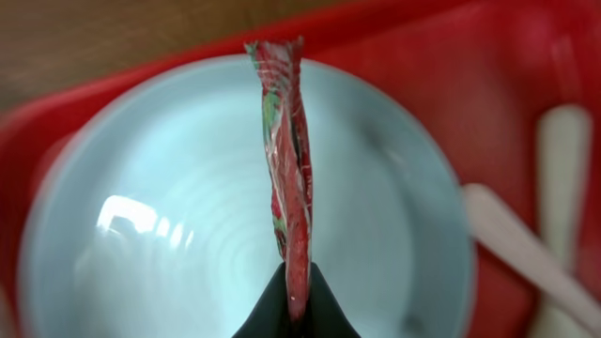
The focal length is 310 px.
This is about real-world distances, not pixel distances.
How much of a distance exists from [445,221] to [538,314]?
0.08 metres

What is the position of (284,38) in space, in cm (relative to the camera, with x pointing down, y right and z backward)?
(-5.5, -0.7, -12.7)

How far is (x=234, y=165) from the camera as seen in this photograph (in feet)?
0.43

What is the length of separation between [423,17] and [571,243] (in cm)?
13.3

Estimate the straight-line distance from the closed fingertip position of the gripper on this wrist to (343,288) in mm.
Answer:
55

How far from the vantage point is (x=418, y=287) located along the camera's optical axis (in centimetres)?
14.1

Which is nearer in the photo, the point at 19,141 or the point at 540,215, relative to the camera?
the point at 19,141

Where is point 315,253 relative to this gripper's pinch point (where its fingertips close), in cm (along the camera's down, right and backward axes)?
(0.4, 0.7, -4.4)

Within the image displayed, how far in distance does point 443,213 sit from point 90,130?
0.15 metres

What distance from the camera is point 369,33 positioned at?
0.14m

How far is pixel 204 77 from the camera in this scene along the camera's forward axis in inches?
4.72

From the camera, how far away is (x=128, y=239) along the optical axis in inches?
5.04

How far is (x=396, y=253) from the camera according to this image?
14.2 centimetres

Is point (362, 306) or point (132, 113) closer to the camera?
point (132, 113)

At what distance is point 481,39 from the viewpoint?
0.468 ft

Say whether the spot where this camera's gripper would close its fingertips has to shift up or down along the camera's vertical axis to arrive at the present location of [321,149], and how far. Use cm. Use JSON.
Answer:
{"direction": "up", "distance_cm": 4.3}

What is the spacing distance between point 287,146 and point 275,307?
1.36 inches

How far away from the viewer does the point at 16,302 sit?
121 mm

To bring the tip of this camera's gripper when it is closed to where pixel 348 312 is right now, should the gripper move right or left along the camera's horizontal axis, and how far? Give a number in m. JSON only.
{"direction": "right", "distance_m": 0.024}

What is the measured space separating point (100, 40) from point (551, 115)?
0.21 meters

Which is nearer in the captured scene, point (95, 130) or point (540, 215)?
point (95, 130)

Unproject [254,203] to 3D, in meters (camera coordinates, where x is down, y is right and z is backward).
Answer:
(0.014, -0.021, -0.134)

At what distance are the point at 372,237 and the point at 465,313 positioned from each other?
5.1cm

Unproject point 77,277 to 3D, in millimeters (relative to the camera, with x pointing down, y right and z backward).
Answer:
(44, -91, -123)

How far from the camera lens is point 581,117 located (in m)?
0.14
